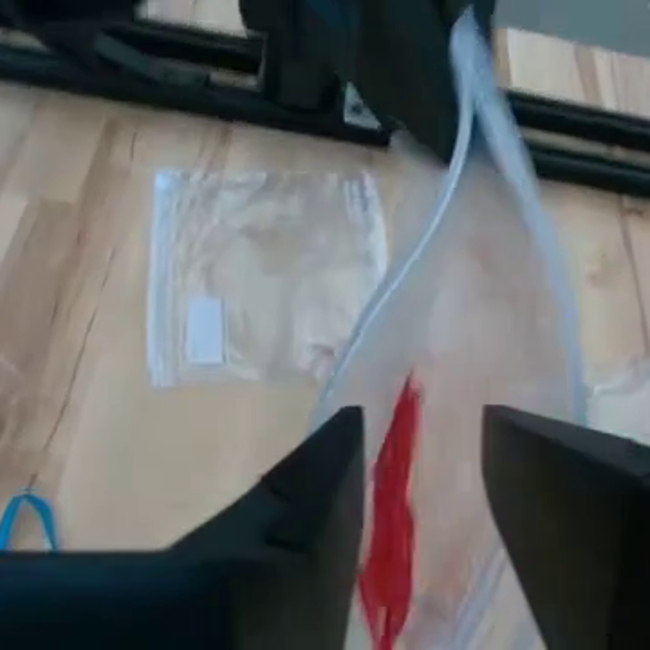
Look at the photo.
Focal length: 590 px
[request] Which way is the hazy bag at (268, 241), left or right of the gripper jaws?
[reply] Left.
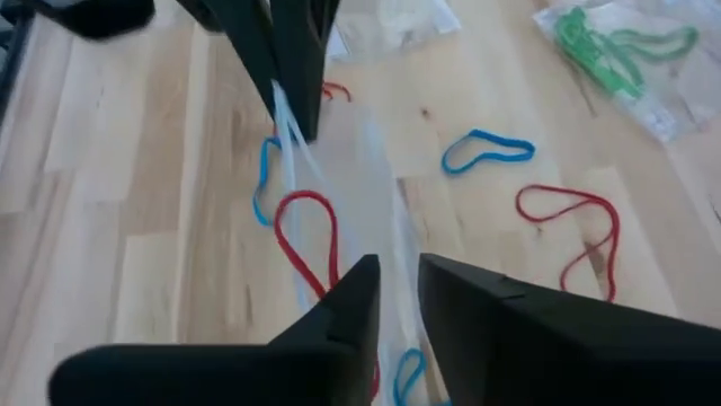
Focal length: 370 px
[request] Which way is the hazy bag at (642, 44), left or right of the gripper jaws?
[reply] Right.
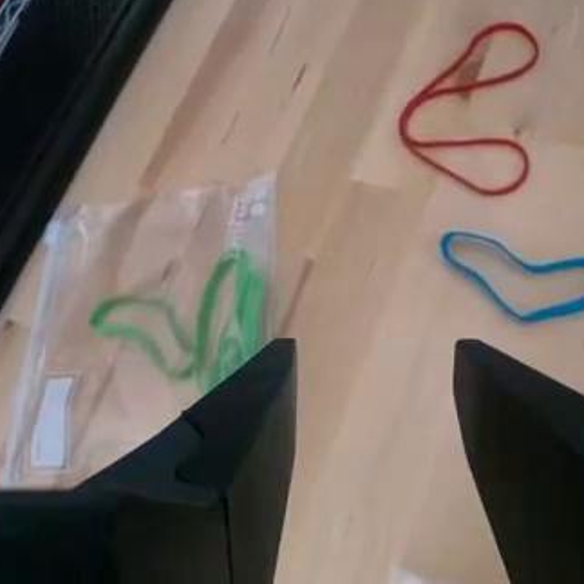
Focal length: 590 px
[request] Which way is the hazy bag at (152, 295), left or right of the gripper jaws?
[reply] Left.
